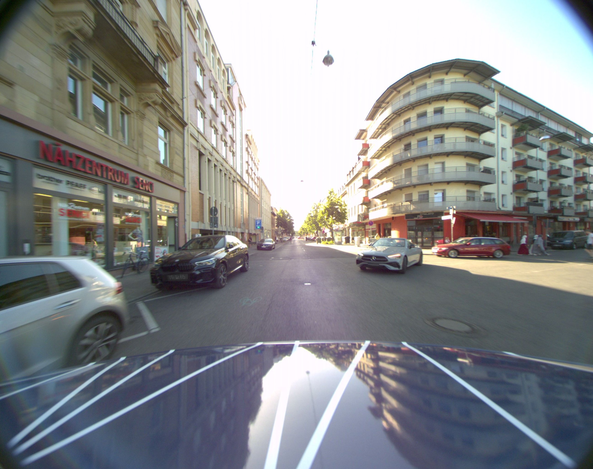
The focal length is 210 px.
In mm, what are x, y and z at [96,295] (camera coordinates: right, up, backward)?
(-2657, -774, -2751)

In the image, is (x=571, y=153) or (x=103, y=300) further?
(x=571, y=153)

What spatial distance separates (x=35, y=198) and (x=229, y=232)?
1704cm

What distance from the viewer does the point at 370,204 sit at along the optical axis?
32.9m

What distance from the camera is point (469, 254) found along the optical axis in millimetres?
13743

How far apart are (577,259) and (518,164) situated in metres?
18.7

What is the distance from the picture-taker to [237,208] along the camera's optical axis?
24356mm

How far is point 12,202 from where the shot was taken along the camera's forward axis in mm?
5117

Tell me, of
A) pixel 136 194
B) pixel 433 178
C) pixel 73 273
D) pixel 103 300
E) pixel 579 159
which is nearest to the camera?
pixel 73 273

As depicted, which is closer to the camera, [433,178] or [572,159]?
[433,178]

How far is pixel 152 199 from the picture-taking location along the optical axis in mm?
10098

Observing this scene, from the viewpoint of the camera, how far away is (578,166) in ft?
113

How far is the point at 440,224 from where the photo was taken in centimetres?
2159

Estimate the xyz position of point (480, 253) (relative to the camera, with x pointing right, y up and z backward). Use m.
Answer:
(11.98, -1.07, -13.66)

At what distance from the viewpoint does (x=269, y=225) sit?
5424 cm

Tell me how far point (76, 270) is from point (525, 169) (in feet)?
132

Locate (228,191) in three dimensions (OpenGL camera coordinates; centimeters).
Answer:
(-710, 464, -2150)

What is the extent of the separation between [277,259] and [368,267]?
7.30 metres

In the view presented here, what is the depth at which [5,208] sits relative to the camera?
198 inches

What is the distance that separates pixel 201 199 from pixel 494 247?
20.6 meters

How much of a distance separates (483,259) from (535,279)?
19.2ft

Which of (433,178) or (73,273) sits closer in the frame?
(73,273)

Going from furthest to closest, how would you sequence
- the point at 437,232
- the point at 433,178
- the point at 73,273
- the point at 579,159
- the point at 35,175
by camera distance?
the point at 579,159, the point at 437,232, the point at 433,178, the point at 35,175, the point at 73,273
